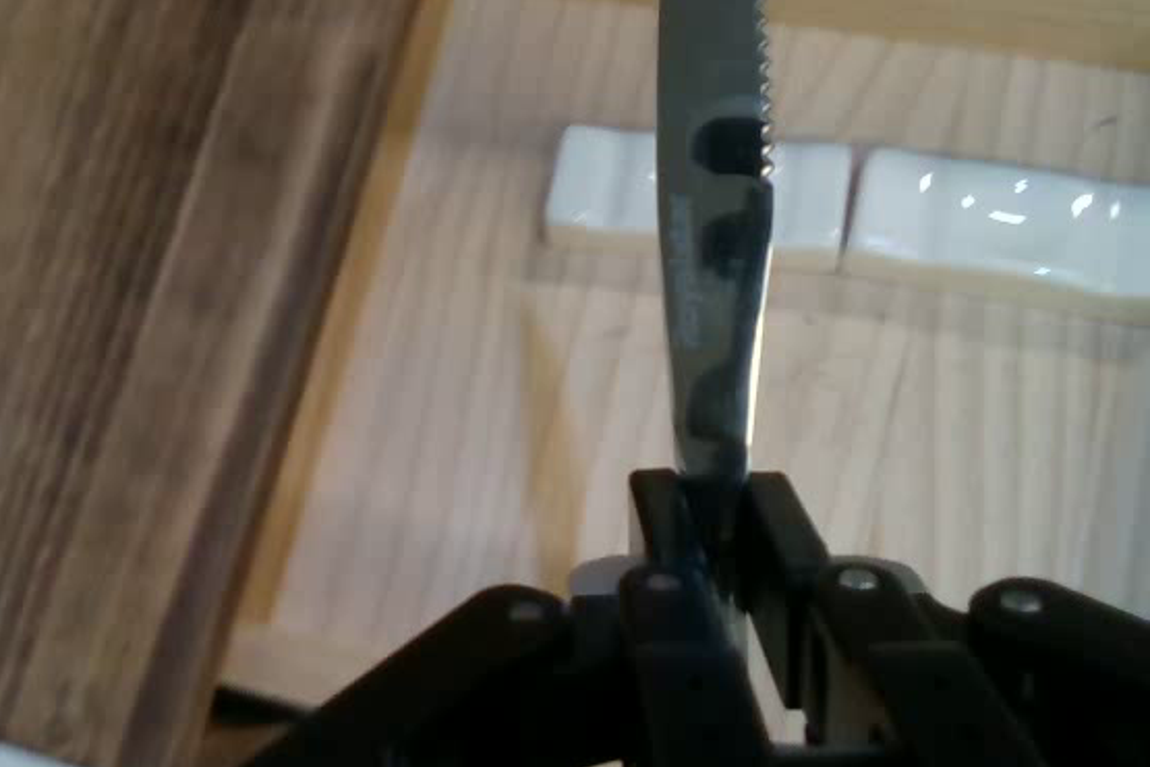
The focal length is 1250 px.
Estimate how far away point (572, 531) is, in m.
0.444
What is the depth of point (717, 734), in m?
0.103
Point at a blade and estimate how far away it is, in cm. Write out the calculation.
Pixel: (715, 191)
Endpoints: (657, 159), (765, 155)
Apparent size = sqrt((765 - 657)**2 + (159 - 155)**2) = 108 px
True size ~ 1.3 cm
Distance = focal length * true size / apparent size = 1250 * 1.3 / 108 = 15.0 cm
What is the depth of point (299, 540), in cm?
46.2
